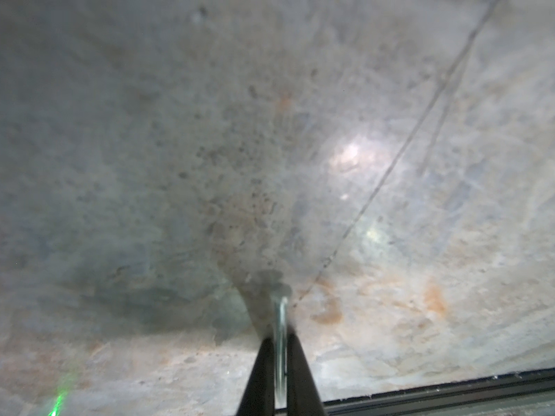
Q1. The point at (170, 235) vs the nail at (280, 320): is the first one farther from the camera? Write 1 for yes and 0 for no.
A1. 0

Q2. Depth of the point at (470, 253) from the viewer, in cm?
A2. roughly 7.4 centimetres

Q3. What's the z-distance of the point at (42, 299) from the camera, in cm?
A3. roughly 6.6 centimetres

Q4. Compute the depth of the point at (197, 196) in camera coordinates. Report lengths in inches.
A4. roughly 2.0 inches

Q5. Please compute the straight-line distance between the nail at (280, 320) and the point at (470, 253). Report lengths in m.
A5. roughly 0.066 metres

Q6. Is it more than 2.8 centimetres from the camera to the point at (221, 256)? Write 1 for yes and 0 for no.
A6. 1

